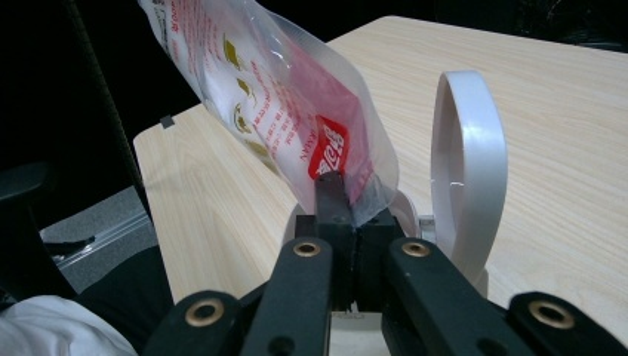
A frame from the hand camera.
is the plastic bag seen at 282,104 further away than 9 centimeters from cam
Return a boolean.
=> True
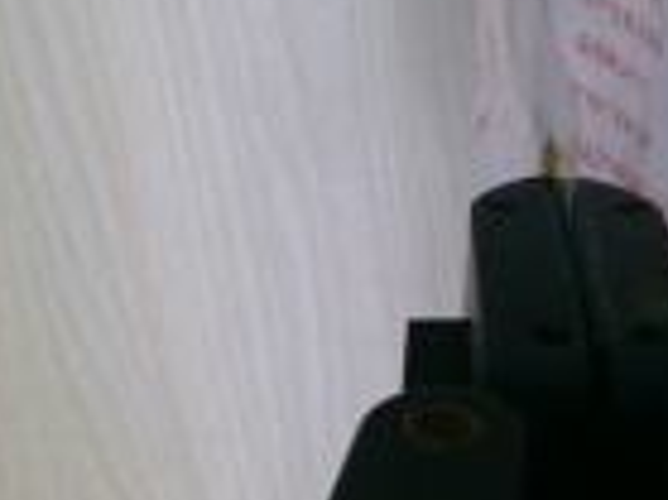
is the spot at pixel 300,151 further away than 85 centimeters from cam
Return a boolean.
=> False
